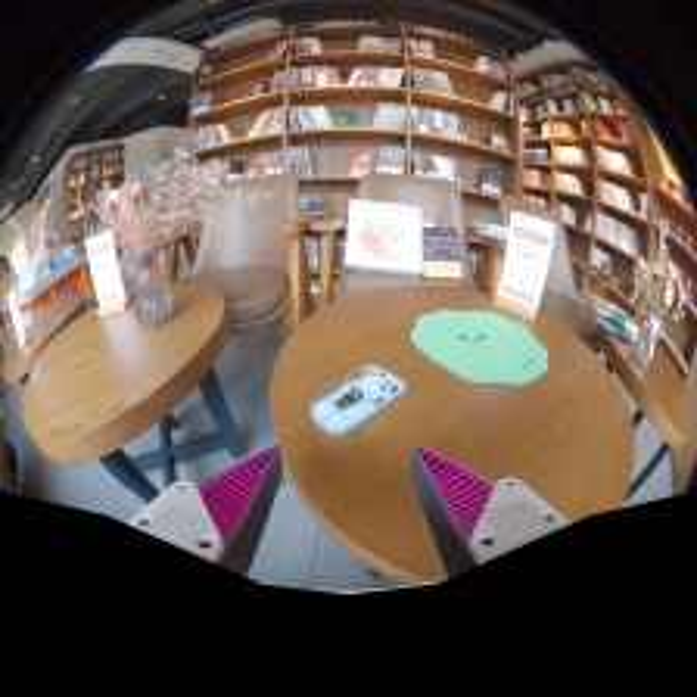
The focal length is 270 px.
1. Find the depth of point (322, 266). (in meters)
0.89 meters
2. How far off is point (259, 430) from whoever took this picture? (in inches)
35 inches
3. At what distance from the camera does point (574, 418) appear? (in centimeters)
26 centimeters
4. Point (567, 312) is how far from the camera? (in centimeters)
80 centimeters
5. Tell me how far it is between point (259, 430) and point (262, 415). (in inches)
3 inches
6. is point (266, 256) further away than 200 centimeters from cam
No
